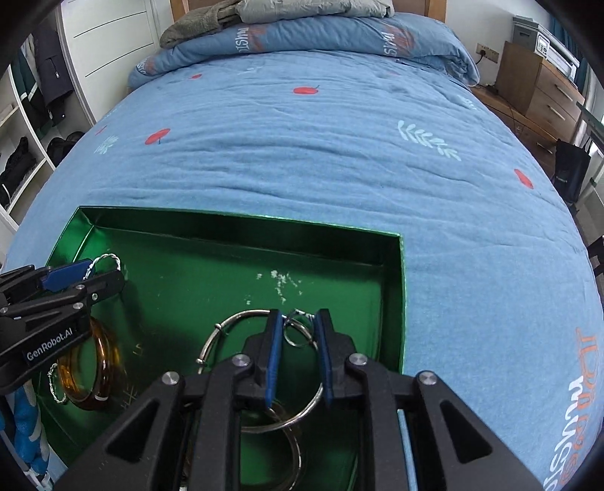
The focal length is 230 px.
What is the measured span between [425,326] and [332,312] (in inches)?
2.41

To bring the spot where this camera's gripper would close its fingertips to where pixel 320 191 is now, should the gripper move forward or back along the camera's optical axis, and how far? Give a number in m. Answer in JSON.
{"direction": "forward", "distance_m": 0.064}

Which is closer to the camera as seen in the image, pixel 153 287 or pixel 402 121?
pixel 153 287

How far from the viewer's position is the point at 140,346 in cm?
12.1

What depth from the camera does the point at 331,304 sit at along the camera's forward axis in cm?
13.4

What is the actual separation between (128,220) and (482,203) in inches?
13.32

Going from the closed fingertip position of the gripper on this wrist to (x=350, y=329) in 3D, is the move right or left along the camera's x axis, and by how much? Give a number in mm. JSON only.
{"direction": "right", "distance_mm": 29}

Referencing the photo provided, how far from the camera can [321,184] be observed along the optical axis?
19.7 centimetres

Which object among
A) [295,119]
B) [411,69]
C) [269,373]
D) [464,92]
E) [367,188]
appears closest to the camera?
[269,373]

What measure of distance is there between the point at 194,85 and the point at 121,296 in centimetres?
56.2

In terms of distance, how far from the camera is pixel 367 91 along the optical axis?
0.332m

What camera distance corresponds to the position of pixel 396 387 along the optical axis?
6.3 cm

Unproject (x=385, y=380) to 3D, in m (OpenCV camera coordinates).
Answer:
(0.027, 0.039, 0.061)

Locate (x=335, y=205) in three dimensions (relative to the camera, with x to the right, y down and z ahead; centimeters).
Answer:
(3.0, -3.9, 18.4)

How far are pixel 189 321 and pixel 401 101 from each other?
0.439 metres

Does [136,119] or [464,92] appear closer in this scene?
[136,119]

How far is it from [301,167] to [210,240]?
11.0 cm

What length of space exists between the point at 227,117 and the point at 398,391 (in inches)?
14.07

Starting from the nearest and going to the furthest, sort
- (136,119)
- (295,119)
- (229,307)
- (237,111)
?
(229,307)
(295,119)
(237,111)
(136,119)

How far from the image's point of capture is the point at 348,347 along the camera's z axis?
0.083 meters

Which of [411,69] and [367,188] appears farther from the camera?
[411,69]

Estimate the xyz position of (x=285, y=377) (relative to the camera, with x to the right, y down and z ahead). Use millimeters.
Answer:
(-8, 67, 114)

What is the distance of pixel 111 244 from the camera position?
0.167 metres

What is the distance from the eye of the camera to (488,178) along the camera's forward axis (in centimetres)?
20.4

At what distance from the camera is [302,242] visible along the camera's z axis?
0.461 feet

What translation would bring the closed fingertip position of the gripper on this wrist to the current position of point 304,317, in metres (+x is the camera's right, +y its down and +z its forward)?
(0.002, 0.000, 0.002)

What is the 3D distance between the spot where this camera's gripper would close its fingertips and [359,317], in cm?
3.4
